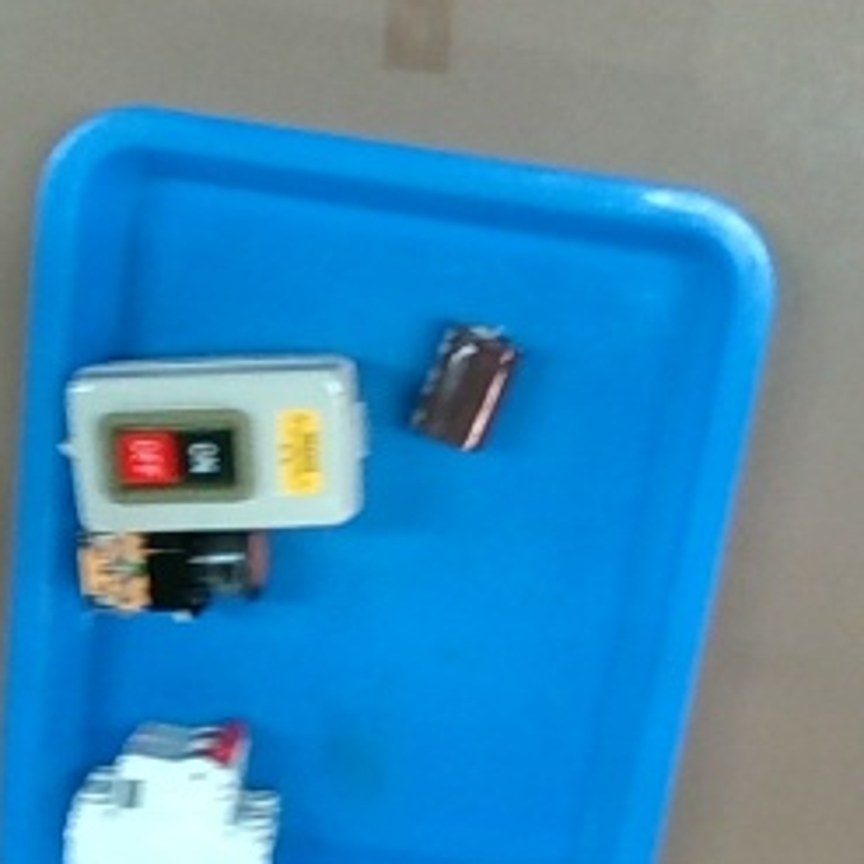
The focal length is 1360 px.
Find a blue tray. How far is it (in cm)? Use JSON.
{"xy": [463, 669], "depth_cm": 55.2}
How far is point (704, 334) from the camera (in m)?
0.497
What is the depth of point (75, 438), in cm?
47.6
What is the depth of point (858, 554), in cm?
53.2
